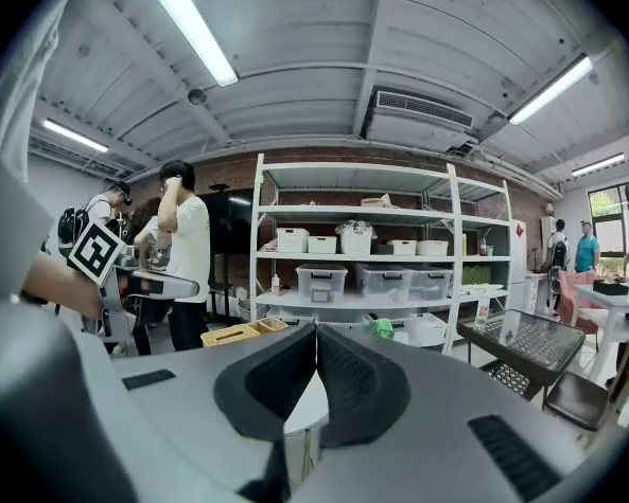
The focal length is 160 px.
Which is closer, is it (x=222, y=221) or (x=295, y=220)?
(x=222, y=221)

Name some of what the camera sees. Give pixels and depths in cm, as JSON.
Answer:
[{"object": "shelving", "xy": [350, 210], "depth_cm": 128.6}]

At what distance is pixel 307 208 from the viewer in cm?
132.3

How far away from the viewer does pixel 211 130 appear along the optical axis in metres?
1.77

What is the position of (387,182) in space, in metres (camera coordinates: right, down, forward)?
(0.801, -0.760, 1.588)

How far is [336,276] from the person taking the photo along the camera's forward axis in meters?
1.23

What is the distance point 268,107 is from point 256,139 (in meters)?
0.48

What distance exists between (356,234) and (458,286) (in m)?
1.11

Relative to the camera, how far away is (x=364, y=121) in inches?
66.08

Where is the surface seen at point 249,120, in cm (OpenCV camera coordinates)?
(-92.1, -185.3, 180.7)

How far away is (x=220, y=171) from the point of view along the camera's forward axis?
211.5 centimetres

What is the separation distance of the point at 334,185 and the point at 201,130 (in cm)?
234.6

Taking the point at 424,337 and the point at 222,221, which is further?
the point at 222,221

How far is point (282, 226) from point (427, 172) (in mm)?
1699

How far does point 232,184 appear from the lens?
6.832 ft

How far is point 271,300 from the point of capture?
4.474 feet

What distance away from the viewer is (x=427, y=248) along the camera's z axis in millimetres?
1269

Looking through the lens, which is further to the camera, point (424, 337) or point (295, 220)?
point (295, 220)
